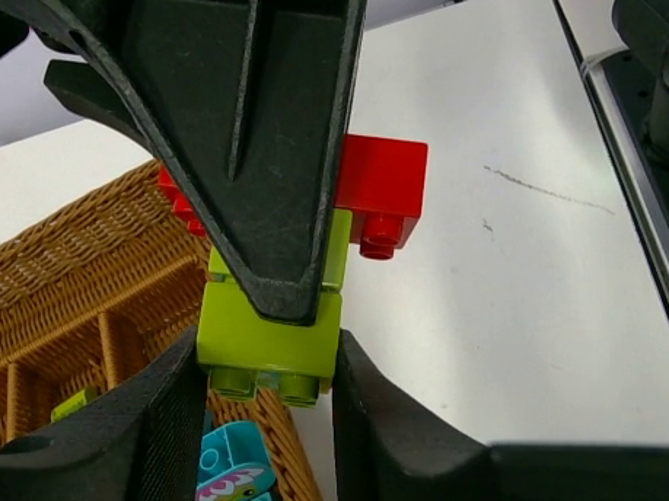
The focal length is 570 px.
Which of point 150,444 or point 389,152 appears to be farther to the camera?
point 389,152

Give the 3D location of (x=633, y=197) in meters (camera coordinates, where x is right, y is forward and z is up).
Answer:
(0.203, 0.405, 0.036)

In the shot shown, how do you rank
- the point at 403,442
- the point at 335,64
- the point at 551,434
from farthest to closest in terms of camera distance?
1. the point at 551,434
2. the point at 335,64
3. the point at 403,442

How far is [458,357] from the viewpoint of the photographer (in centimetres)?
37.8

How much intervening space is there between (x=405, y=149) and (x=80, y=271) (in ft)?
1.51

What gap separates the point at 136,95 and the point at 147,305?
0.33 metres

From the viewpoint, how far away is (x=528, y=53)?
51.1 cm

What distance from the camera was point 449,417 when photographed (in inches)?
14.12

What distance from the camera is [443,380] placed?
1.224 ft

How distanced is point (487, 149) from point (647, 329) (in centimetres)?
18.4

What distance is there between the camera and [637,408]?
33.1 centimetres

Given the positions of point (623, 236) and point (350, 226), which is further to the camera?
point (623, 236)

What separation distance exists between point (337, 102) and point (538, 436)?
28.0 centimetres

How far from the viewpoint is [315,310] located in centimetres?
12.6

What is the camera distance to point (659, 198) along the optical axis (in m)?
0.39

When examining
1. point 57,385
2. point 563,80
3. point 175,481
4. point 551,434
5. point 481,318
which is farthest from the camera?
point 563,80

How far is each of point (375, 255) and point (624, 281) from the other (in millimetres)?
280

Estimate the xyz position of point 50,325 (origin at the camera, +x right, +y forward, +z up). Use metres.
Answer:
(-0.257, 0.494, -0.068)

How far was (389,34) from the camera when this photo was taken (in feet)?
1.92

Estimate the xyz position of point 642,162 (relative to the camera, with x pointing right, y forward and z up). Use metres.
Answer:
(0.211, 0.409, 0.060)

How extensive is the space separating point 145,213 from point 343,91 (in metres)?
0.42

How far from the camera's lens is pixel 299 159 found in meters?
0.13

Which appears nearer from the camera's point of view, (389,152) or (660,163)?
(389,152)
